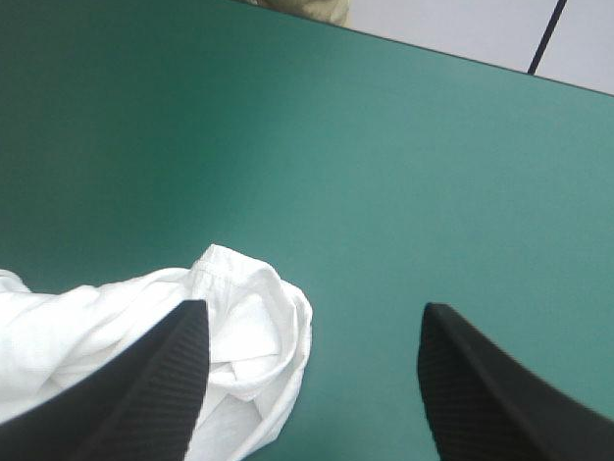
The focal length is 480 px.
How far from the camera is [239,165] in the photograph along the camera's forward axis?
1.197 ft

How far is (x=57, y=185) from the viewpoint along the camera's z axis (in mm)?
353

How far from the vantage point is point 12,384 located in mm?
277

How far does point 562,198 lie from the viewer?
1.192ft

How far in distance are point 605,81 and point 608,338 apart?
51.34 inches

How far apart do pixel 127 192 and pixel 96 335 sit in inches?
4.35

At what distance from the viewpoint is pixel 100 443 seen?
0.213ft

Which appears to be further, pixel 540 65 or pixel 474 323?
pixel 540 65

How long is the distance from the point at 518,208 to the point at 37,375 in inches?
13.06

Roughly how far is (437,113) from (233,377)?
0.253 metres

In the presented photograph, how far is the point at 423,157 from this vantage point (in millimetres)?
373

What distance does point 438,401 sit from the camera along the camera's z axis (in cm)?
10.8

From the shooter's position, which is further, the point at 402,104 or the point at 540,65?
the point at 540,65

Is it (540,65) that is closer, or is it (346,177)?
(346,177)

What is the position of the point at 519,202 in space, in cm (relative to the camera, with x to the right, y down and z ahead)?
(15.8, -2.1, 36.1)

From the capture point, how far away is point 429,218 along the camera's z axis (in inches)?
13.93

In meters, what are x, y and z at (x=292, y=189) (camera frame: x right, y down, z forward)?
(-0.011, -0.030, 0.358)
